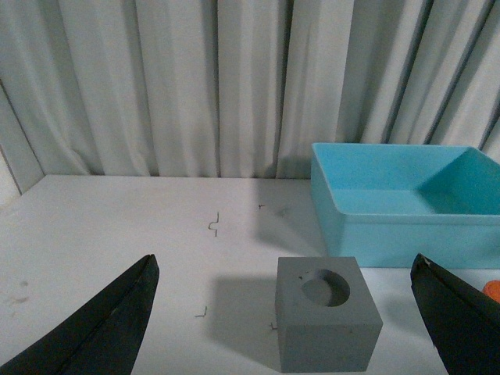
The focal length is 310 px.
the round-recess cube at (326, 312) height off gripper centerline, wrist view (mm; positive means up):
-175
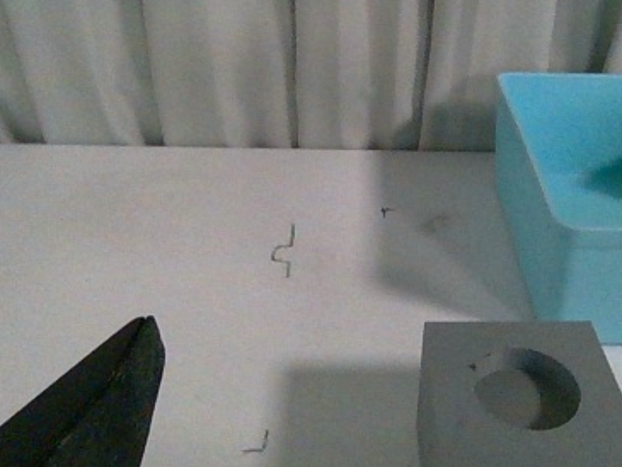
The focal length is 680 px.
the round-recess cube height off gripper centerline, wrist view (mm; positive means up):
-175
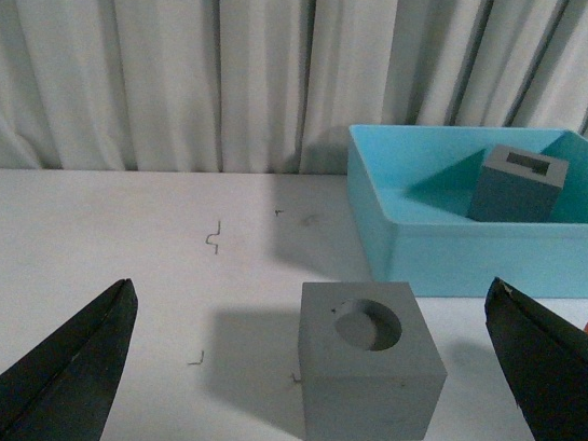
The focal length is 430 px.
the round-recess cube height off gripper centerline, wrist view (mm; count up as positive):
-175
